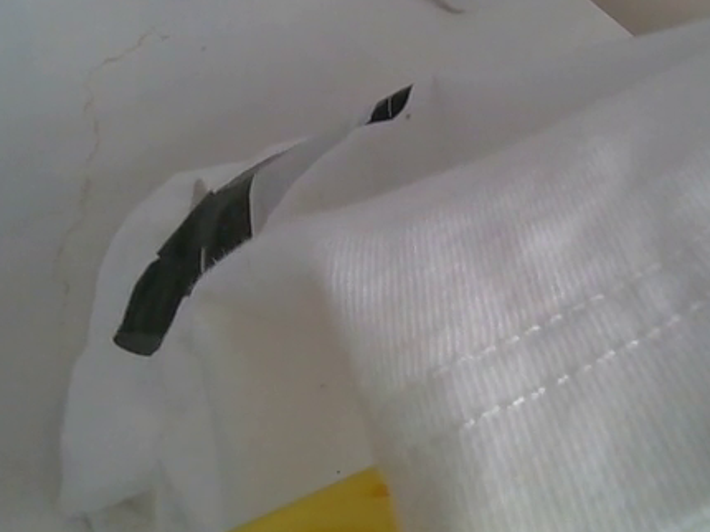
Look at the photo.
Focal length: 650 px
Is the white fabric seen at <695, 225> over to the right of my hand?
Yes

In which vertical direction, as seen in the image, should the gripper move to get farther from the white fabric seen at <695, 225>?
Down

